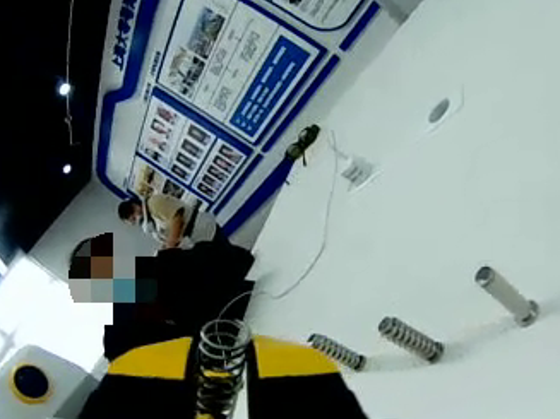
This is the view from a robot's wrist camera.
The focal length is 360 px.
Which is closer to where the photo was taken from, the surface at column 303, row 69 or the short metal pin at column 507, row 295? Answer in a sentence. Comparing the surface at column 303, row 69 with the short metal pin at column 507, row 295, the nearer to the camera is the short metal pin at column 507, row 295.
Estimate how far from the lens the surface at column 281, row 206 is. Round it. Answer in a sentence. The depth of the surface at column 281, row 206 is 102 centimeters.
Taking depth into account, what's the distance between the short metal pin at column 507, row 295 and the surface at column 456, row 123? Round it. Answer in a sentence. The segment joining the short metal pin at column 507, row 295 and the surface at column 456, row 123 has a length of 28 centimeters.
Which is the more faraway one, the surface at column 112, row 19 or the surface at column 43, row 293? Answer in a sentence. When the surface at column 112, row 19 and the surface at column 43, row 293 are compared by camera distance, the farther is the surface at column 43, row 293.
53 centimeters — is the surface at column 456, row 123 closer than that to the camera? yes
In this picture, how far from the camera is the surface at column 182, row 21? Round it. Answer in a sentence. From where the picture was taken, the surface at column 182, row 21 is about 236 centimeters away.
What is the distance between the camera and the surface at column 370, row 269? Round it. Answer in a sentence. The camera sees the surface at column 370, row 269 at a depth of 40 centimeters.
